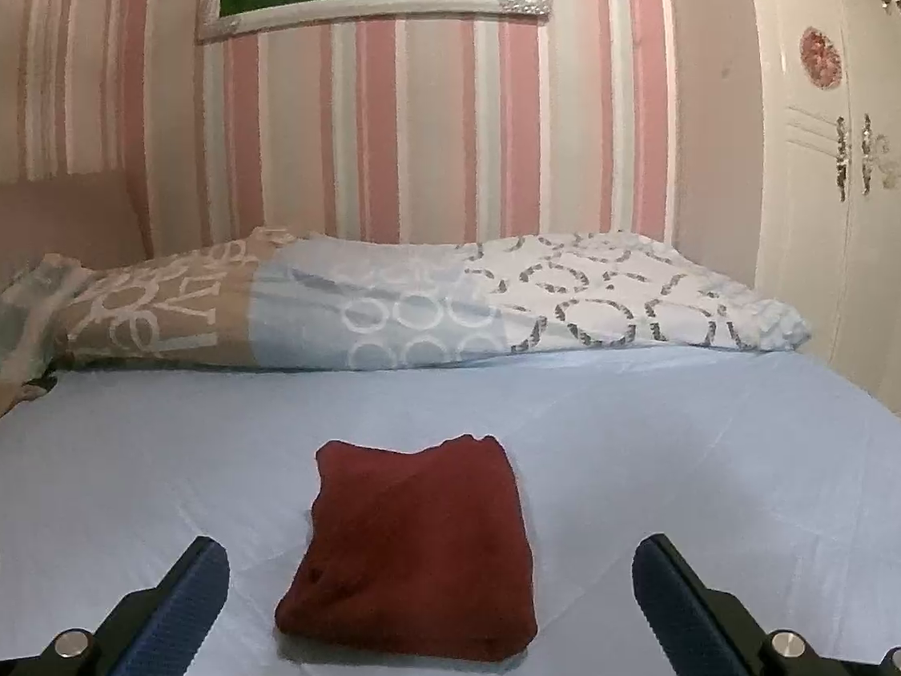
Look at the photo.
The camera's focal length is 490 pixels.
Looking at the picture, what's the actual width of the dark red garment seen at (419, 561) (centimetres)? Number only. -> 19.5
